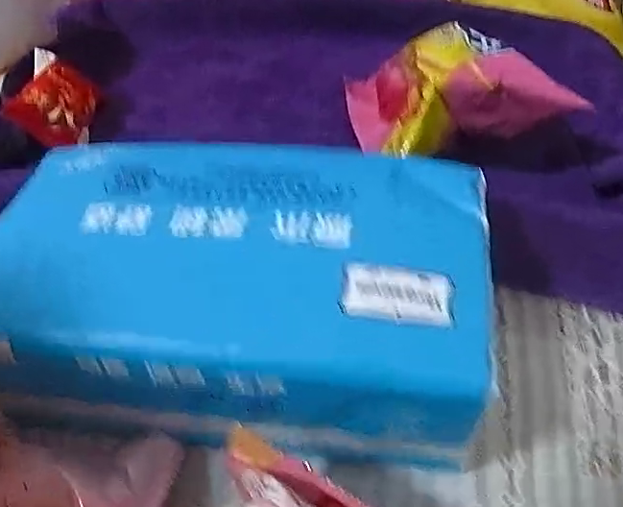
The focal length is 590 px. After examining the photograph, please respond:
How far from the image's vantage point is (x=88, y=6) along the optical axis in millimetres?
363

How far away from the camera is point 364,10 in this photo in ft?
1.16

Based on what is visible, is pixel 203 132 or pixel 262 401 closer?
pixel 262 401

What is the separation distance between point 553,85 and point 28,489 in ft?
0.76

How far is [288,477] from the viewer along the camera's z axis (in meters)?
0.13

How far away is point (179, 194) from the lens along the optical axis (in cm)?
17.1

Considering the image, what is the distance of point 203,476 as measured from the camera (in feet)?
0.56

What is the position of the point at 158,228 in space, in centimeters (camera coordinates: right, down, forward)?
(-4.2, -0.8, 16.2)

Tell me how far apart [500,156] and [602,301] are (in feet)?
0.28

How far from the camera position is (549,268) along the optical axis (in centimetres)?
21.1

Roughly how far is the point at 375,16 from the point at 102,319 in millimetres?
284

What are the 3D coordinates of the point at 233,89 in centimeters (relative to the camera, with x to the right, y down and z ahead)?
(-4.5, -9.5, 32.9)

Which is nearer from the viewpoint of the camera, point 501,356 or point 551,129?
point 501,356

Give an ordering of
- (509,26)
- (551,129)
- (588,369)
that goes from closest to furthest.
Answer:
(588,369), (551,129), (509,26)

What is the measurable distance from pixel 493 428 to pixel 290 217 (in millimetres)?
94

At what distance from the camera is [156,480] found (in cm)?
15.4

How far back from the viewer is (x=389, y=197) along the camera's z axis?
16.8 cm

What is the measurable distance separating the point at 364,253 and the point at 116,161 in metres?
0.09

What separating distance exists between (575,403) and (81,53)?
32.9 centimetres

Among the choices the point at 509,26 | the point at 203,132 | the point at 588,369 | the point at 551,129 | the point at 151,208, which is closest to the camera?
the point at 151,208

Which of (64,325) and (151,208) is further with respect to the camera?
(151,208)

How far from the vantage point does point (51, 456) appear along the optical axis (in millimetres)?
153

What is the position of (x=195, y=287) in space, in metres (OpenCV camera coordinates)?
(-0.029, 0.008, 0.148)
